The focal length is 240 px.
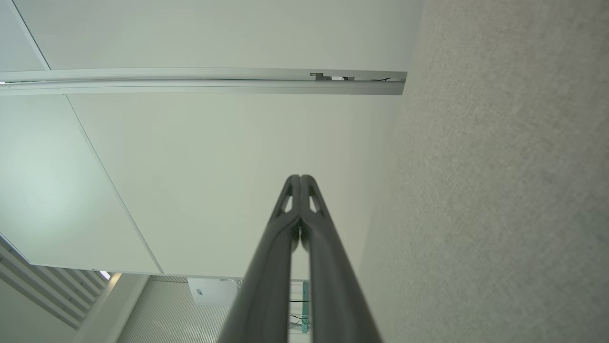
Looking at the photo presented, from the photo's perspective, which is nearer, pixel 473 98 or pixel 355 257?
pixel 473 98

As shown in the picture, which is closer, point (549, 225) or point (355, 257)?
point (549, 225)

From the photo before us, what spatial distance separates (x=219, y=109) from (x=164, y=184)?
1.322ft

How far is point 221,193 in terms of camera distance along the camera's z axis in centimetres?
87.0

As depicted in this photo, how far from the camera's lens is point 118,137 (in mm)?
752

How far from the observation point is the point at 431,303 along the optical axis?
236mm

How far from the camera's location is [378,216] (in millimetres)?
441

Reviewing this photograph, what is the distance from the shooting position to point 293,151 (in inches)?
29.61

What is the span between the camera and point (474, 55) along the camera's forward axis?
0.593 feet

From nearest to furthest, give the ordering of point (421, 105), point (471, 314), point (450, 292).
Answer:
point (471, 314)
point (450, 292)
point (421, 105)

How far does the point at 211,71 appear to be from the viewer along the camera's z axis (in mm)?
615

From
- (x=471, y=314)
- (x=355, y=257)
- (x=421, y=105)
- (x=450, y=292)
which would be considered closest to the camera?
(x=471, y=314)

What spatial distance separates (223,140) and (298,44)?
36.5 centimetres

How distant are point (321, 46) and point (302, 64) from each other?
63 millimetres

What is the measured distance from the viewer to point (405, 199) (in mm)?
308

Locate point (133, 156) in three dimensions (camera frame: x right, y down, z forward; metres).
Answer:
(-0.585, -0.044, 0.790)

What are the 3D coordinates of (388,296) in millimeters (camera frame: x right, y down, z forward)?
(134, 199, 358)

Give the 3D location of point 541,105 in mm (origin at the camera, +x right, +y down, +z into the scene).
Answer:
(137, -36, 126)

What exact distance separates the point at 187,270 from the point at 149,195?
0.521m

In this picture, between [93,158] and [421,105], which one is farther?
[93,158]

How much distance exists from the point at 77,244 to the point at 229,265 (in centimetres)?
78.3

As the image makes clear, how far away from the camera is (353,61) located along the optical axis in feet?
1.926

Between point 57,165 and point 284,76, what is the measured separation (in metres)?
0.945
